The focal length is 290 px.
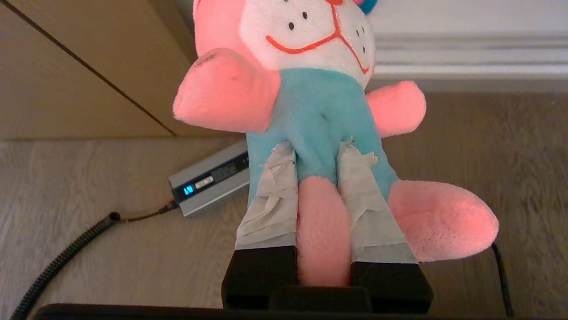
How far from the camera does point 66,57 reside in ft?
1.36

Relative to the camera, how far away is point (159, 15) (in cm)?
34.2

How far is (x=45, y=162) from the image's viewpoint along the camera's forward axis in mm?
781

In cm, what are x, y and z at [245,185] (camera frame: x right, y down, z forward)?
(-8.7, 5.3, 66.8)

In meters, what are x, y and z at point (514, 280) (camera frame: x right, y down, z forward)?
(0.498, 0.254, 0.614)

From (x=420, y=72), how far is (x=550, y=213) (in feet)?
1.42

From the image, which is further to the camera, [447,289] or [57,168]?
[57,168]

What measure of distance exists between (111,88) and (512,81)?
2.861 feet

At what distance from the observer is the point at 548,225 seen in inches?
25.12

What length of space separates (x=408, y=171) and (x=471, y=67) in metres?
0.28

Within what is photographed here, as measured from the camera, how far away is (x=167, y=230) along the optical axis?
70.4 cm

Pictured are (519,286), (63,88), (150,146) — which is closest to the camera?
(63,88)

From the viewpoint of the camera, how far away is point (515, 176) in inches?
26.41

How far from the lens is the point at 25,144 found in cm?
80.1

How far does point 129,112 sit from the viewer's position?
1.964 feet

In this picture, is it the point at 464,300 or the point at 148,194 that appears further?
the point at 148,194

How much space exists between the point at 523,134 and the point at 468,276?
371mm

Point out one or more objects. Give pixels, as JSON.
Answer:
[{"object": "pink plush toy", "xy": [310, 102]}]
